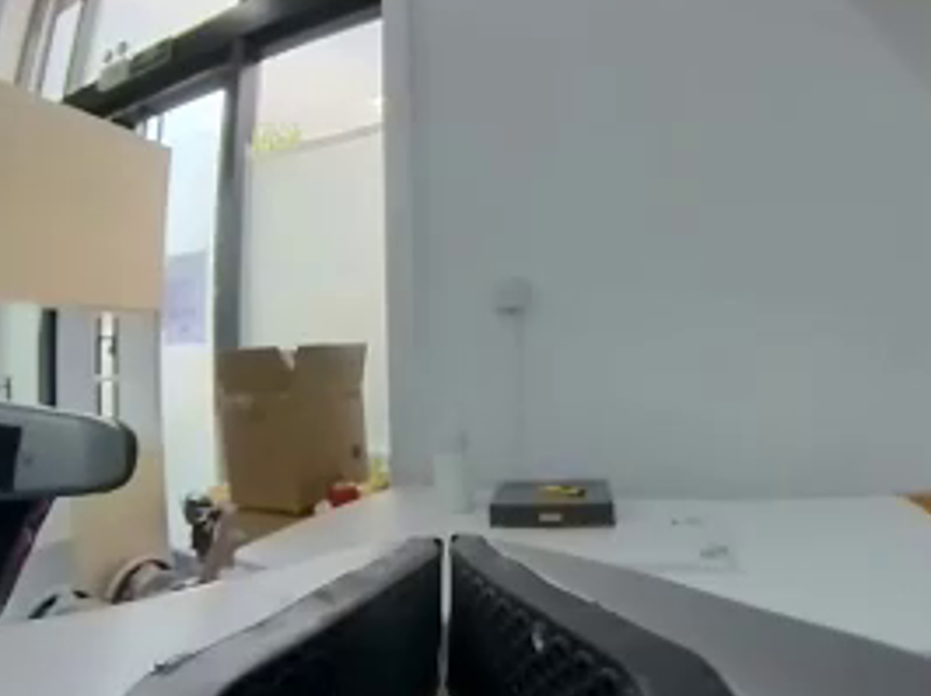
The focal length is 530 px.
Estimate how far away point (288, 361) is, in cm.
125.5
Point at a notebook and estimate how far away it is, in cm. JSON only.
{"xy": [551, 505], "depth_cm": 93.6}
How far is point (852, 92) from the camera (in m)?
1.068
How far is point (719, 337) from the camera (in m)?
1.156
